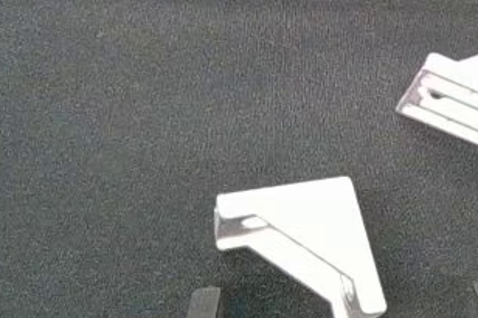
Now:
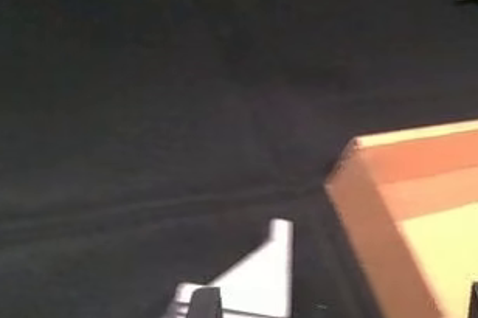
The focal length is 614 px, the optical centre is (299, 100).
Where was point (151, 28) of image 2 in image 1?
out of view
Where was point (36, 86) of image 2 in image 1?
out of view
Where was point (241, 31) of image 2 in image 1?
out of view
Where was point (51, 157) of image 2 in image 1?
out of view
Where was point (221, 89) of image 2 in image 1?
out of view
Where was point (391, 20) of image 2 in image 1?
out of view
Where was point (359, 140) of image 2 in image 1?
out of view
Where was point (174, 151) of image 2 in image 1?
out of view
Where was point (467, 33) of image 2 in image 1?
out of view
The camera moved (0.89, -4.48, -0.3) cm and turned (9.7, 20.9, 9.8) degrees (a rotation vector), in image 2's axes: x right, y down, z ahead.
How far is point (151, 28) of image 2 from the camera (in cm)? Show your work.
In image 1: out of view, so can't triangulate
Depth by eye ≈ 33.1 cm
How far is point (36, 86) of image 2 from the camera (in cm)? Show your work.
In image 1: out of view, so can't triangulate
Depth by eye ≈ 28.3 cm
